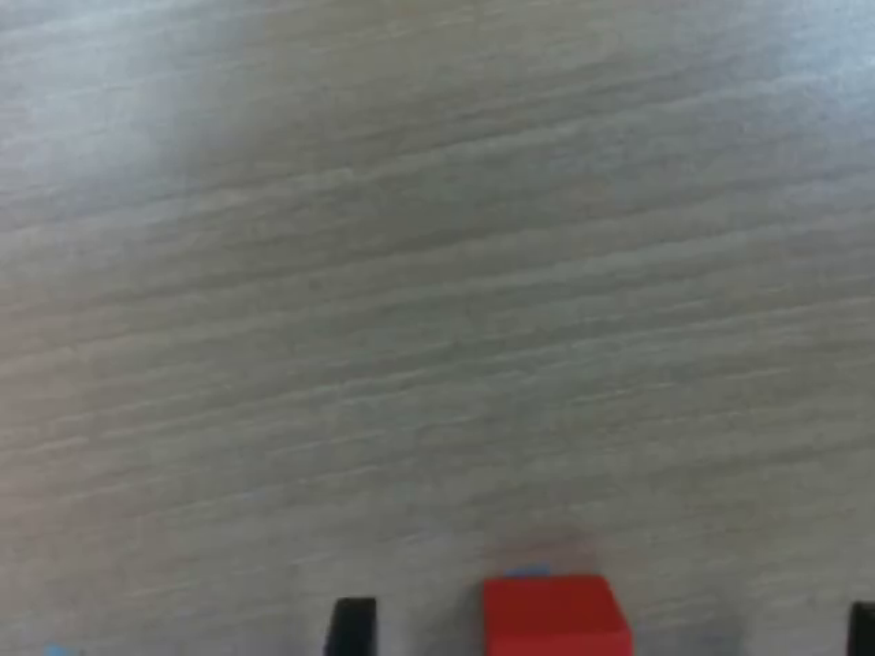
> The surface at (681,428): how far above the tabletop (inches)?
0
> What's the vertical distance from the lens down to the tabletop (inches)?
6
